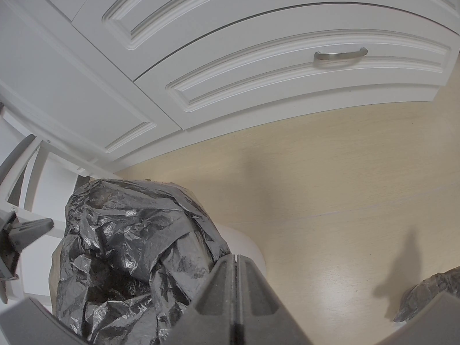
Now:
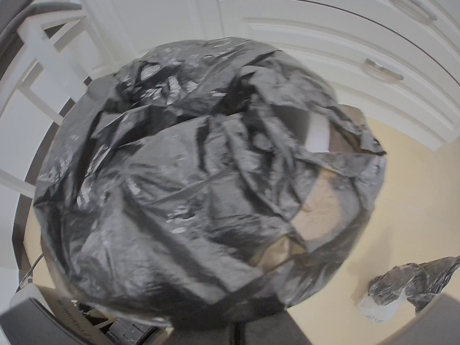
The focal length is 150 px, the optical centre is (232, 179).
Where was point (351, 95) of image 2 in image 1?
[317, 98]
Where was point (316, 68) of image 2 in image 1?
[265, 93]
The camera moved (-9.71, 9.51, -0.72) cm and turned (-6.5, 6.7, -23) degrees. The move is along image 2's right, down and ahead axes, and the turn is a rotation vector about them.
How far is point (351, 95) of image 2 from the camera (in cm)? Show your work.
Match in image 1: (317, 98)
Lens distortion: too large to triangulate
Depth ≈ 31.1 cm
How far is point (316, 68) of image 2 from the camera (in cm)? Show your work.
Match in image 1: (265, 93)
Lens distortion: too large to triangulate
Depth ≈ 29.2 cm
